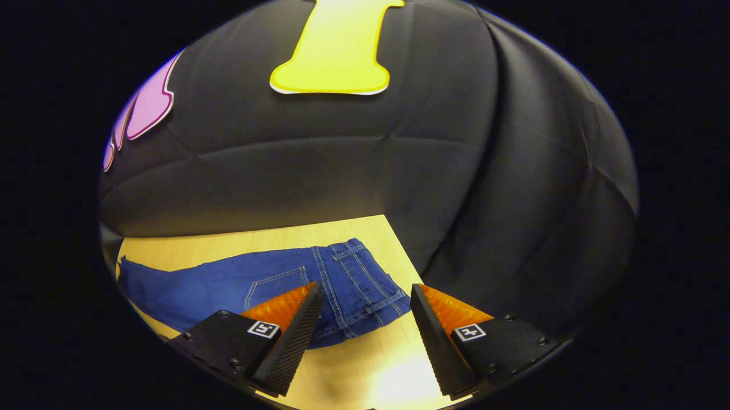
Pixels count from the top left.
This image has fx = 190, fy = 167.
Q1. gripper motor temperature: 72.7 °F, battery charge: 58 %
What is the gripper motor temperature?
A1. The gripper motor temperature is 72.7 °F.

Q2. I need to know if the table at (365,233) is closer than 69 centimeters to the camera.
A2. yep

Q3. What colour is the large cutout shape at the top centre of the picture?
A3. It is bright yellow.

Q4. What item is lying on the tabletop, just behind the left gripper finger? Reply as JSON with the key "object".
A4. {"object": "pair of jeans"}

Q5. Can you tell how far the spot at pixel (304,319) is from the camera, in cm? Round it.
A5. ~9 centimeters

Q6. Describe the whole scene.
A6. A pair of blue jeans lies folded on a light wooden table, with the two fingers of a gripper reaching in from the bottom of the view. Behind the table is a dark, creased fabric backdrop with a yellow shape and some pink-purple shapes on it. The view is rounded, with black around the edges.

